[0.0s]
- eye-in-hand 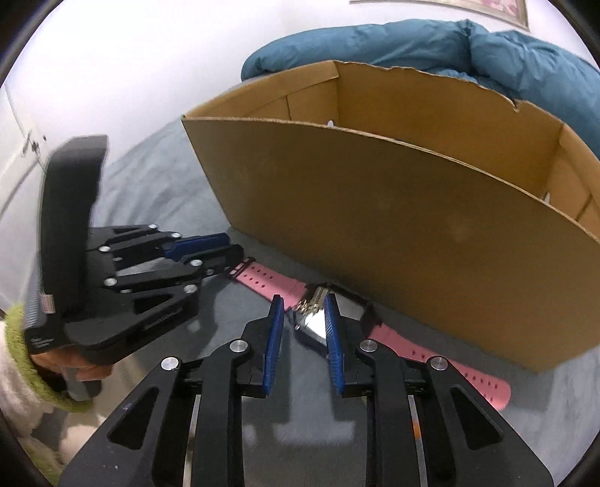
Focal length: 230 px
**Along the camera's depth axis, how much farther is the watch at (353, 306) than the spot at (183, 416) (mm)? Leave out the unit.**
79

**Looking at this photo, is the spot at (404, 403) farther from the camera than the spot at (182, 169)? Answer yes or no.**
no

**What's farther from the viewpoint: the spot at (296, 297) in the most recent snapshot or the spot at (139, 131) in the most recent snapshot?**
spot at (139, 131) in the most recent snapshot

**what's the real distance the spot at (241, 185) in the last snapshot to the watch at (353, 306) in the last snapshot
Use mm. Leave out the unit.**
103

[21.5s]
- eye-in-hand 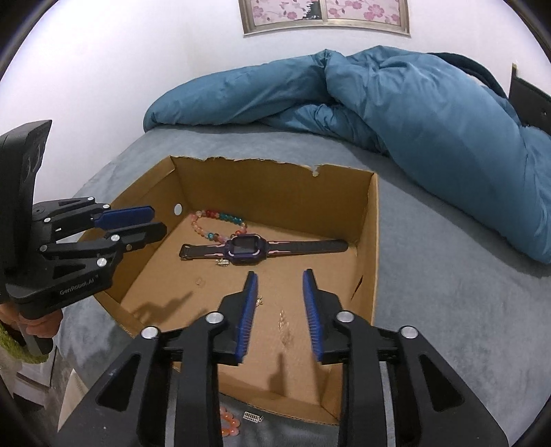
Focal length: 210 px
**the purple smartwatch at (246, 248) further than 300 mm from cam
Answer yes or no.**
no

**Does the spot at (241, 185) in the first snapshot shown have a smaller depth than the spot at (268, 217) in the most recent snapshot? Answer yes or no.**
yes

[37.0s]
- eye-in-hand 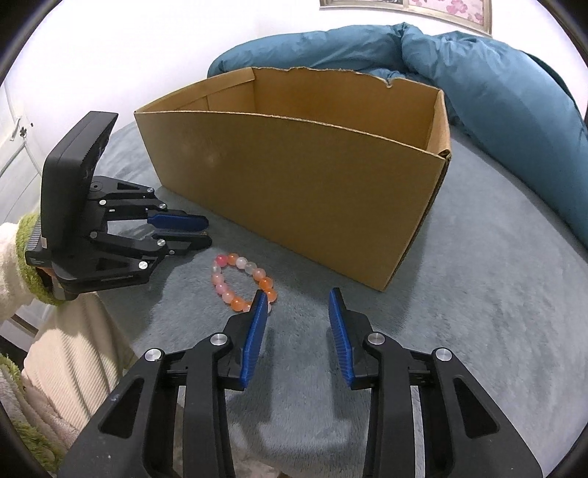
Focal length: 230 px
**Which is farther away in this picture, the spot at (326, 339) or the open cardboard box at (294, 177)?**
spot at (326, 339)

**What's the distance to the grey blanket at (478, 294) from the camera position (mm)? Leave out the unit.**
140

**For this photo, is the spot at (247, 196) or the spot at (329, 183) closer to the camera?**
spot at (329, 183)

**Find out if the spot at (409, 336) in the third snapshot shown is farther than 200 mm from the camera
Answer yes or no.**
no

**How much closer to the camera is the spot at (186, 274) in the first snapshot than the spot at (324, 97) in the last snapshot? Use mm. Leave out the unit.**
114

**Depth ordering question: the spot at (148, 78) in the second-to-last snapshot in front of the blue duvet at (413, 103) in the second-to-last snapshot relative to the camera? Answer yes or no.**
no

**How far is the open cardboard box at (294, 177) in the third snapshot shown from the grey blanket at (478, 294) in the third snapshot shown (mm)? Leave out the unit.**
172

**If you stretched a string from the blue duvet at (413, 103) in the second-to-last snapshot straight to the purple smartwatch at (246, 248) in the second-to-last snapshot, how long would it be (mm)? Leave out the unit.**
319

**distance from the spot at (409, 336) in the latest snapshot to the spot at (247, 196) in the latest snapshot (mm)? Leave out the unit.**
146

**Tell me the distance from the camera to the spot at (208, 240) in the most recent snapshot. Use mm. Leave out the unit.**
181

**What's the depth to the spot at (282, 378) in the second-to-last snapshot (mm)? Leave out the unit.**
157

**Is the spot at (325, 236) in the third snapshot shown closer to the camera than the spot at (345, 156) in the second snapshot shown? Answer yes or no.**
yes

